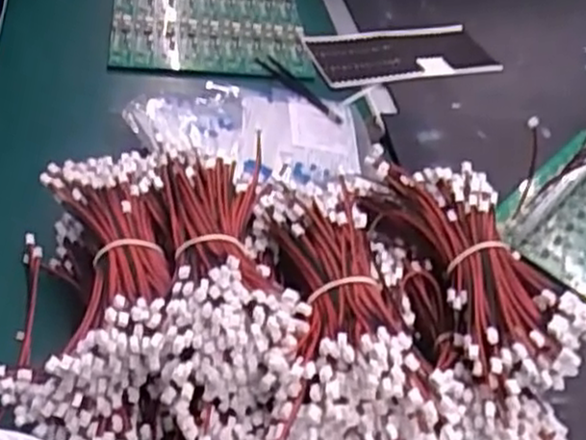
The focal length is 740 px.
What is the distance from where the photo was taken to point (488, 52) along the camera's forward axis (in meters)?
0.800

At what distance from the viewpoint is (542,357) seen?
415 millimetres

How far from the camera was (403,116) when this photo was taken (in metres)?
0.685

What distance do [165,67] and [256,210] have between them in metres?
0.283

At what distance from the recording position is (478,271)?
46.9 cm

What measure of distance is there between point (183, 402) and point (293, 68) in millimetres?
408

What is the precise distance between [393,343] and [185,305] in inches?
4.24

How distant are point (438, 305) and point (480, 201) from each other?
73 millimetres

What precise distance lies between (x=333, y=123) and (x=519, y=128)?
185 millimetres

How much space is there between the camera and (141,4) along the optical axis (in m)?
0.735

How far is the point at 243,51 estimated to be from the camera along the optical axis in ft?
2.349

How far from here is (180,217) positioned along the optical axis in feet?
1.470

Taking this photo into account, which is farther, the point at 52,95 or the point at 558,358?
the point at 52,95

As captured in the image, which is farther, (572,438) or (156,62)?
(156,62)

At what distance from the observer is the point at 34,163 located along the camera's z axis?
572 millimetres

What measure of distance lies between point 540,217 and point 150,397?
334 millimetres

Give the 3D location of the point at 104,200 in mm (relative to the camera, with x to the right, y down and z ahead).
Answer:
(-117, -12, 453)

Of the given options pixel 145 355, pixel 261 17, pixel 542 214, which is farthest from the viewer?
pixel 261 17

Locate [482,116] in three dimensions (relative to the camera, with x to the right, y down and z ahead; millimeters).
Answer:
(179, -100, 718)

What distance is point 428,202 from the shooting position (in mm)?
505

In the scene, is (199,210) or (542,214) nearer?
(199,210)

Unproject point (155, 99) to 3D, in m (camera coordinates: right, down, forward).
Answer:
(-0.117, -0.102, 0.614)

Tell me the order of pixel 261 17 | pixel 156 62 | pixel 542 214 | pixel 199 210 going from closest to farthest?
pixel 199 210 → pixel 542 214 → pixel 156 62 → pixel 261 17
